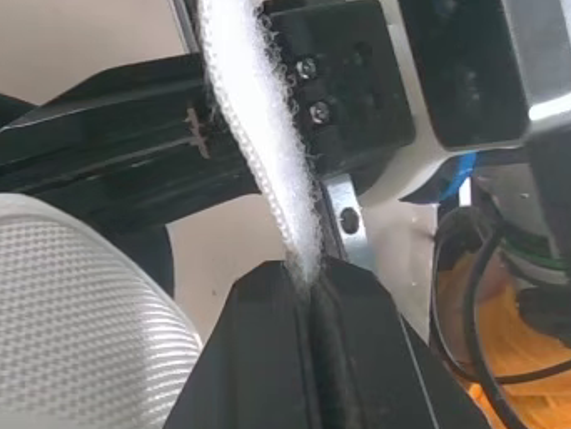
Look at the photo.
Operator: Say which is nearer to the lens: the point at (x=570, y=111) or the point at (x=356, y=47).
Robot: point at (x=570, y=111)
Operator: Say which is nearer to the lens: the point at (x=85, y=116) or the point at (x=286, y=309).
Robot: point at (x=286, y=309)
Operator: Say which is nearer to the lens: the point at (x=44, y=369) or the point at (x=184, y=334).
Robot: point at (x=44, y=369)
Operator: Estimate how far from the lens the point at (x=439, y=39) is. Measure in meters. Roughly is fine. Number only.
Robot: 0.12
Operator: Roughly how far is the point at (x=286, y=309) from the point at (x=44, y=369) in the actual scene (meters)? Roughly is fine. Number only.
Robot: 0.04
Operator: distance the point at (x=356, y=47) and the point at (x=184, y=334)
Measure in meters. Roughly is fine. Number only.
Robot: 0.07
